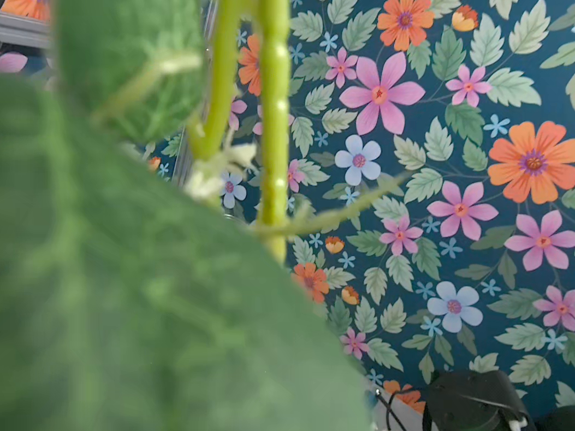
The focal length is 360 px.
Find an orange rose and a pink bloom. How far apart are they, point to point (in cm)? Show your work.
Orange rose: at (533, 160), depth ~ 55.6 cm
Pink bloom: at (380, 98), depth ~ 64.7 cm
Gap in the image plane ~ 23.6 cm
Depth gap = 64.7 - 55.6 = 9.1 cm
Straight-line distance = sqrt(gap in the image plane**2 + depth gap**2) = sqrt(23.6**2 + 9.1**2) = 25.3 cm
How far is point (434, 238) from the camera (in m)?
0.646
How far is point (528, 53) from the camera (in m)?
0.535
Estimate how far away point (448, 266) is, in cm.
64.4
